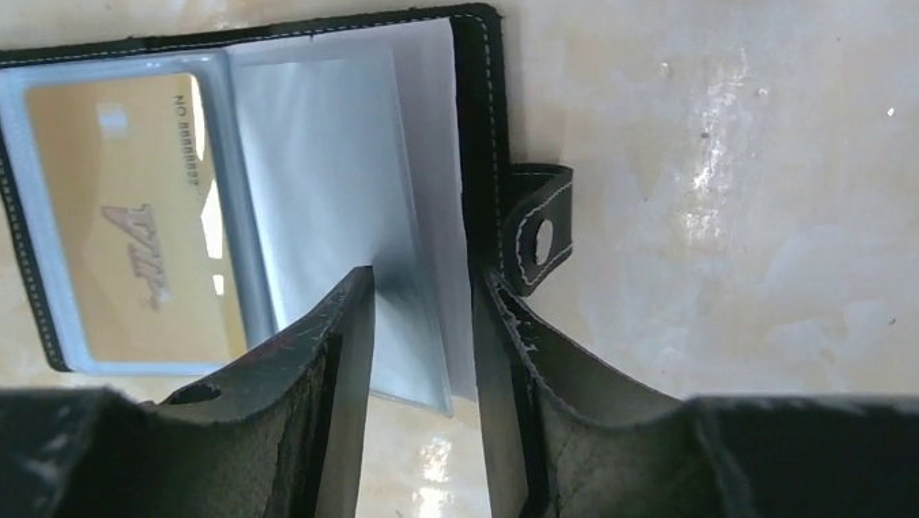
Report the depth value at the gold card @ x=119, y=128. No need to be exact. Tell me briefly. The camera sees the gold card @ x=119, y=128 at a depth of 0.16 m.
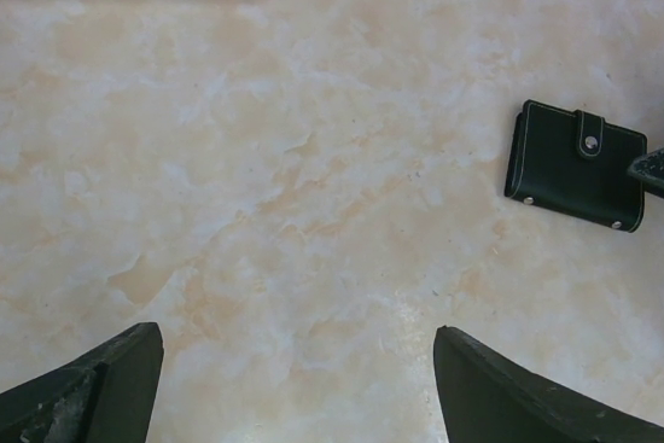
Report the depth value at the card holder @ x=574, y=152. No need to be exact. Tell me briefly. The camera sees the card holder @ x=574, y=152 at a depth of 0.39 m.
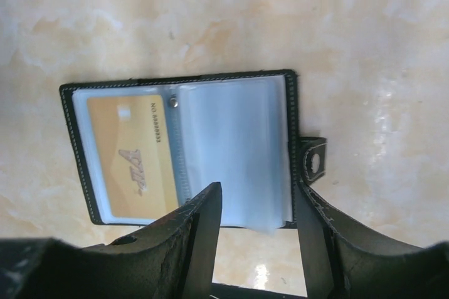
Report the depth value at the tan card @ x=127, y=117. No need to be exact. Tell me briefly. The camera sees the tan card @ x=127, y=117 at a depth of 0.17 m.
